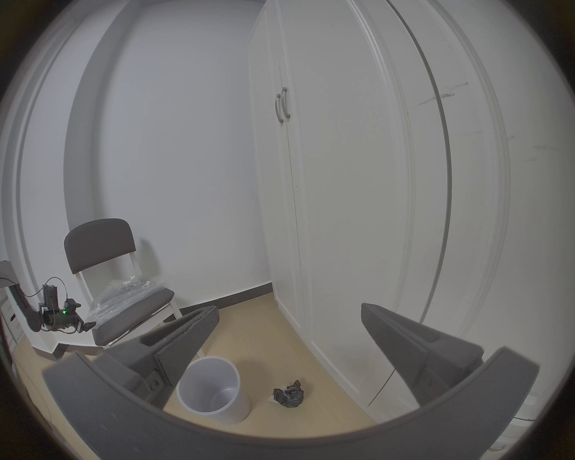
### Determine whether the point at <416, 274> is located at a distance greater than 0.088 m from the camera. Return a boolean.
true

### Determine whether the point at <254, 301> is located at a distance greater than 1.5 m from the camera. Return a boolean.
false

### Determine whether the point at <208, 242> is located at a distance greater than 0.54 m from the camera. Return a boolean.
true

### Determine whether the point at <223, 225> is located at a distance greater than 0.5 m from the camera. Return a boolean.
true

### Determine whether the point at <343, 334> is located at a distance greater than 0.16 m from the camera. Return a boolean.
true

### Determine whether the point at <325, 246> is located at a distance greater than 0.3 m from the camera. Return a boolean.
true

